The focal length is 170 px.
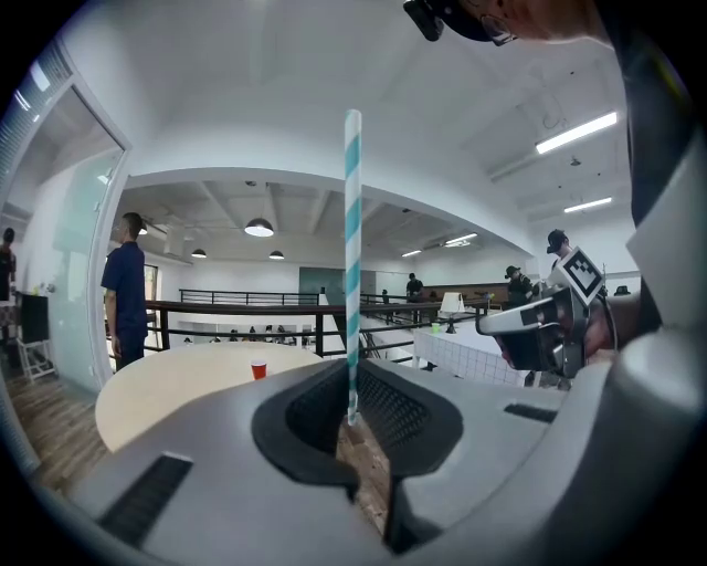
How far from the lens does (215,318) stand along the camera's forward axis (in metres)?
5.695

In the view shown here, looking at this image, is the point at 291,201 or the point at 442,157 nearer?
the point at 442,157

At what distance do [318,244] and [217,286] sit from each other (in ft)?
15.197

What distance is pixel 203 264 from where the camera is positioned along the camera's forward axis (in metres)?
5.445

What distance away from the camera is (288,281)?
674.8cm

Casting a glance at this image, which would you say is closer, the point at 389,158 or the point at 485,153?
the point at 389,158

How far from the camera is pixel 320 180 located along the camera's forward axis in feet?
4.674

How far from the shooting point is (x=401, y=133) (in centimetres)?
177.6

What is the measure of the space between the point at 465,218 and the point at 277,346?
273.2cm

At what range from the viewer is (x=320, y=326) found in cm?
136.6

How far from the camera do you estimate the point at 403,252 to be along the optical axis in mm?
7718

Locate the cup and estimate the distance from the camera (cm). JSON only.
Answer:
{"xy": [257, 370], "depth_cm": 57.8}

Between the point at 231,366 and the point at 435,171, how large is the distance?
9.489 ft

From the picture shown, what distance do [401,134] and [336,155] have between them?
114.0cm

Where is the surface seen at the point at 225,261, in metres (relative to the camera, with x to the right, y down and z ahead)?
(-5.148, -0.762, 5.795)

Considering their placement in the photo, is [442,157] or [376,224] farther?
[376,224]

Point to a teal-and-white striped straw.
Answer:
(354, 266)

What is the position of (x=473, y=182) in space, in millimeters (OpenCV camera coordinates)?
(2109, -1707, 2302)

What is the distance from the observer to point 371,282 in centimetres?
724.9
